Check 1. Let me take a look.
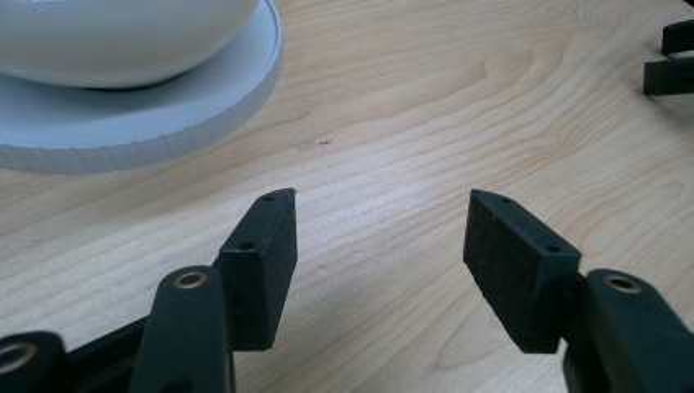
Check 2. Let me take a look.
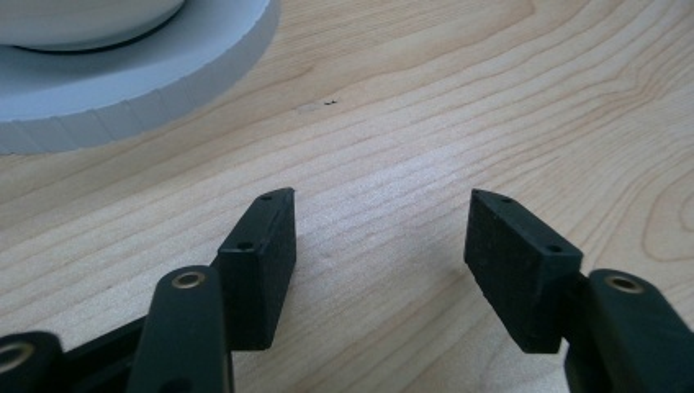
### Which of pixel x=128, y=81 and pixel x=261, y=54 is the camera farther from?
pixel x=261, y=54

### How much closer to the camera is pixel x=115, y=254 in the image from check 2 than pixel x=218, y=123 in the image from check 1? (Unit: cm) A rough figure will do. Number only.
5

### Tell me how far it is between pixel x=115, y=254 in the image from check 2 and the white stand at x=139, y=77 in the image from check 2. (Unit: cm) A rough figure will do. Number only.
6

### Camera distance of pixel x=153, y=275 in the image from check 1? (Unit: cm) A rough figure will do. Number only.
13

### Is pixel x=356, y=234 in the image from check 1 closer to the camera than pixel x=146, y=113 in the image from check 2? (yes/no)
no

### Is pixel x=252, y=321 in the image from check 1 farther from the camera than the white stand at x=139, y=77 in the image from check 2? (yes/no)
no

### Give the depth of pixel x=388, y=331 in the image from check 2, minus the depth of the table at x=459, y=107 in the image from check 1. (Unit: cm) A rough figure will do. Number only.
-11

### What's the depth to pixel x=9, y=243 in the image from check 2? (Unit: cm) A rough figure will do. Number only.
10

